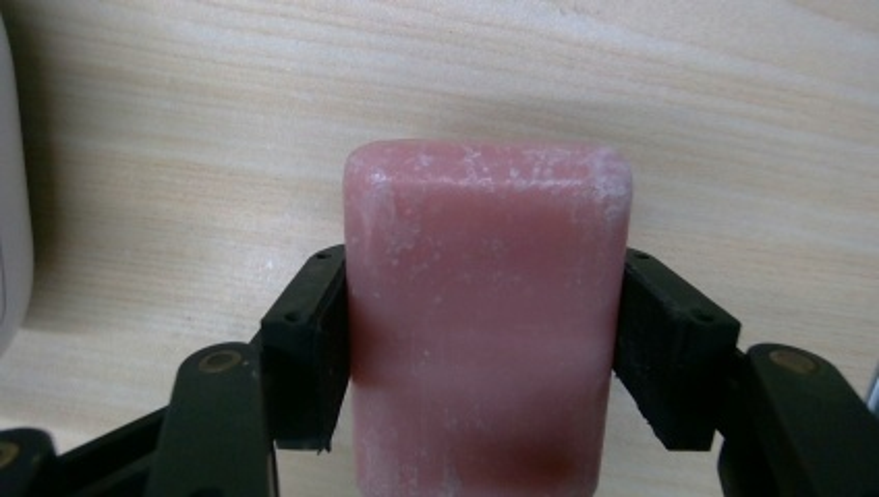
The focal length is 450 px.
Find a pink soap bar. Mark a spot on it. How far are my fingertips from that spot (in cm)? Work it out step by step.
Where the fingertips would meet: at (474, 274), depth: about 11.2 cm
Pink soap bar: at (486, 222), depth: about 7.1 cm
Forward = object depth - fingertip depth = 7.1 - 11.2 = -4.1 cm
Right of the fingertips: about -0.1 cm
Down from the fingertips: about -1.1 cm
Distance = sqrt(forward^2 + right^2 + down^2) = sqrt((-4.1)^2 + (-0.1)^2 + (-1.1)^2) = 4.2 cm
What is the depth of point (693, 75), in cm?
11.2
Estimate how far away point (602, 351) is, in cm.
7.6
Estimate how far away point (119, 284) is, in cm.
13.8
